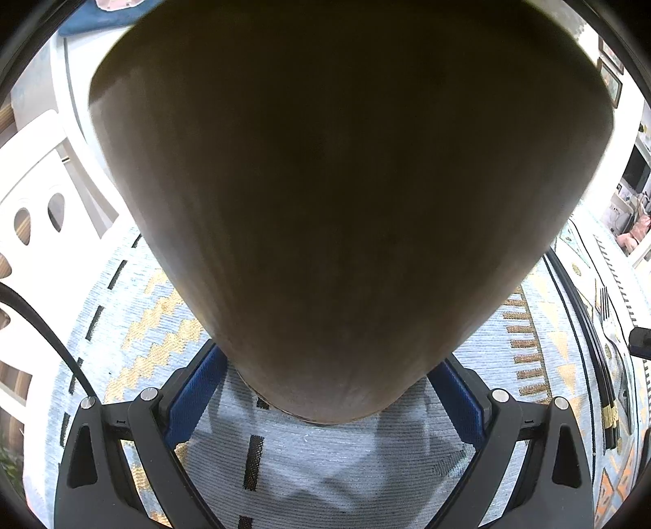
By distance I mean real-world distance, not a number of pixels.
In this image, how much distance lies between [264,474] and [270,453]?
1.1 cm

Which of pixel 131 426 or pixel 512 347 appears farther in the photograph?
pixel 512 347

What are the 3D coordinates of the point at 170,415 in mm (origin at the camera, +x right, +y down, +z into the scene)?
(-50, 47, 62)

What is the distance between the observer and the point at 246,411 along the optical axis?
0.326 feet

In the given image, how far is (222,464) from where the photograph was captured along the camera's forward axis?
0.08 meters

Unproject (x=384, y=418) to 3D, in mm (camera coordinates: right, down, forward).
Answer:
(29, 68, 99)

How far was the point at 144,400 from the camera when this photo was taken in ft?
0.21

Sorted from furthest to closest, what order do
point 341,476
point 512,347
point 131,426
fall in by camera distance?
1. point 512,347
2. point 341,476
3. point 131,426

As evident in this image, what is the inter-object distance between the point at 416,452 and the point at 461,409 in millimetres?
37

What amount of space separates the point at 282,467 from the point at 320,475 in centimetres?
1.7

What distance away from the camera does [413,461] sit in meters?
0.09

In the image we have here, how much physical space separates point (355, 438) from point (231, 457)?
5.7 cm

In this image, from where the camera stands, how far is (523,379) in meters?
0.11

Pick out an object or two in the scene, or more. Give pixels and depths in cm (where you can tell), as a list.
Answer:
- pale blue woven tablecloth (326, 460): 8.6 cm
- wooden utensil holder (350, 195)
- white chair (37, 195)

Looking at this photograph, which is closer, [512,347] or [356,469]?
[356,469]

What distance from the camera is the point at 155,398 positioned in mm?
67

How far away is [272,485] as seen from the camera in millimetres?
77

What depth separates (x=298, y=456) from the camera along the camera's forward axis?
0.09 metres
